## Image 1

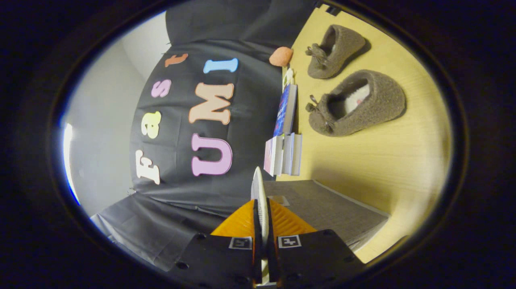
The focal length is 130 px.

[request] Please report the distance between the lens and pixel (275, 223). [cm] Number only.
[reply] 8.9
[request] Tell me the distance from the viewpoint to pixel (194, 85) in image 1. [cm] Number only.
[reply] 80.7
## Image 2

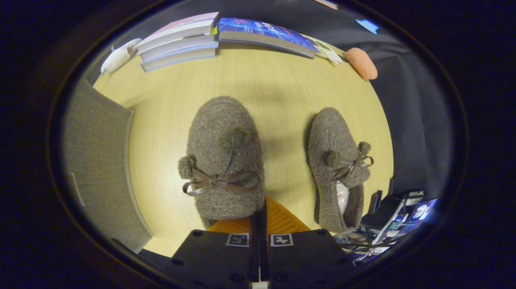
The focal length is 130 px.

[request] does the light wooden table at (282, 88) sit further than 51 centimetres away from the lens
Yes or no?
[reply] no
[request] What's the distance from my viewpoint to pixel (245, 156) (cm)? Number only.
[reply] 11.0
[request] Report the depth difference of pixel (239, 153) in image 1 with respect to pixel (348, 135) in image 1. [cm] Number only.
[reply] 65.9
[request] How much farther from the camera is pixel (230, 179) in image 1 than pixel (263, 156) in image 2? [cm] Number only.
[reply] 70.9
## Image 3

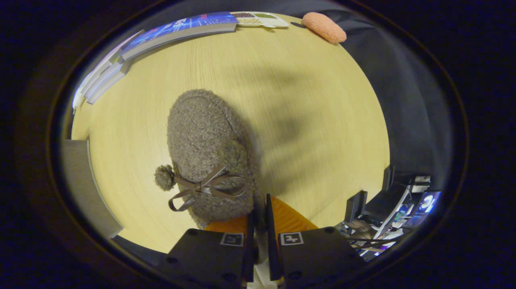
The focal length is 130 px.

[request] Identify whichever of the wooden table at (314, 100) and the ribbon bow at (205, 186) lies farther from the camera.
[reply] wooden table
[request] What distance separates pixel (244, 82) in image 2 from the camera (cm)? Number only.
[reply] 19.5
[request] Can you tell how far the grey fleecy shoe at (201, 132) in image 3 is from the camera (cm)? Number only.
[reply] 9.7
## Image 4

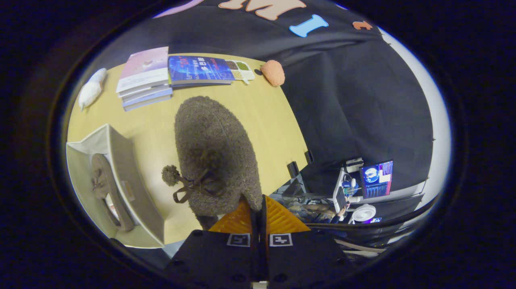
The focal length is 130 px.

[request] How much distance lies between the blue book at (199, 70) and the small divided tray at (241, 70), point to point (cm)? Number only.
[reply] 25.7
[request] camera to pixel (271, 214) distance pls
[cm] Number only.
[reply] 9.7
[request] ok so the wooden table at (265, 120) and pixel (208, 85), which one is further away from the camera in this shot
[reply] wooden table at (265, 120)
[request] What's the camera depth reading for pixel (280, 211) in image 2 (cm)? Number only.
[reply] 10.5
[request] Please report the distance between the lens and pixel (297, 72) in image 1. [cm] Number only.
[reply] 51.6
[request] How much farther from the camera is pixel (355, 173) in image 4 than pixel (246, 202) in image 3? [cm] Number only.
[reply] 94.1
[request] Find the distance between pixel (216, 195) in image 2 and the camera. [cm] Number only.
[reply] 9.9
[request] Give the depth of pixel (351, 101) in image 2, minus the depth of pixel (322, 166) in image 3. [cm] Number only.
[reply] 7.9
